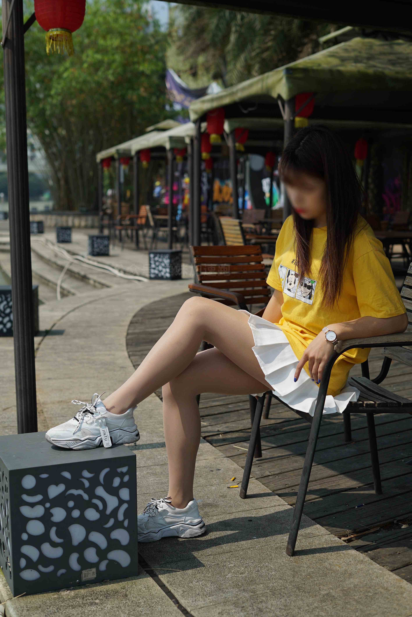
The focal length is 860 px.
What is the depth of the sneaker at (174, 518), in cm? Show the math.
Edges: (137, 523), (202, 517)
True span across the view ≈ 19.6 cm
Span in pixels = √((202 − 137)² + (523 − 517)²) = 65 px
Distance = focal length × true span / span in pixels = 860 × 19.6 / 65 = 259.3 cm
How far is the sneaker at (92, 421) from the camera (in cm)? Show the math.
Edges: (45, 435), (137, 428)
True span across the view ≈ 27.4 cm
Span in pixels = √((137 − 45)² + (435 − 428)²) = 92 px
Distance = focal length × true span / span in pixels = 860 × 27.4 / 92 = 256.1 cm
